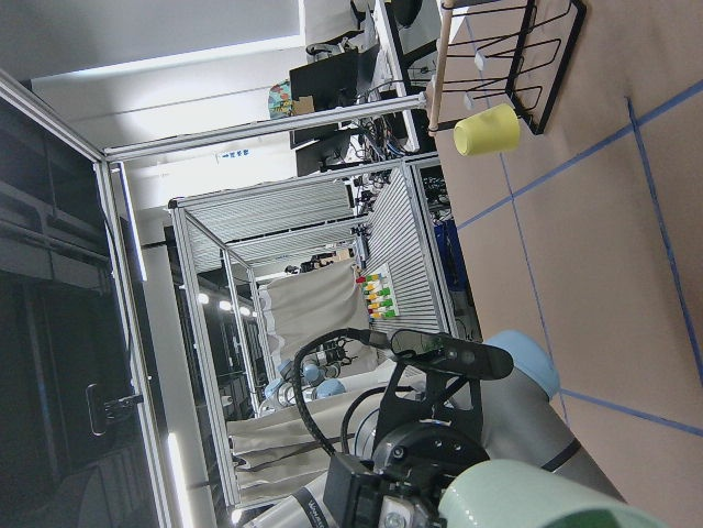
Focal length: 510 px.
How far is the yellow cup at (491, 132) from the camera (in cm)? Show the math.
Real span ≈ 10.2 cm
Edge pixels: (456, 147), (518, 122)
Span in pixels = √((518 - 456)² + (147 - 122)²) = 67 px
Distance = focal length × real span / span in pixels = 510 × 10.2 / 67 = 77.6 cm
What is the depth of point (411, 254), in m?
2.278
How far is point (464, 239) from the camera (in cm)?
139.8
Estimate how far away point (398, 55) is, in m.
2.185
